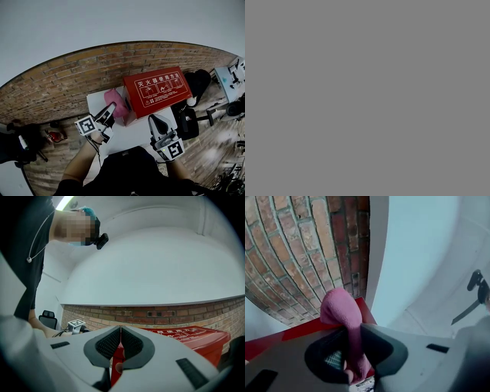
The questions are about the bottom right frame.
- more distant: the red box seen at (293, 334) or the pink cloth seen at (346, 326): red box
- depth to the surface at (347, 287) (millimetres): 480
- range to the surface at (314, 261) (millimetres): 256
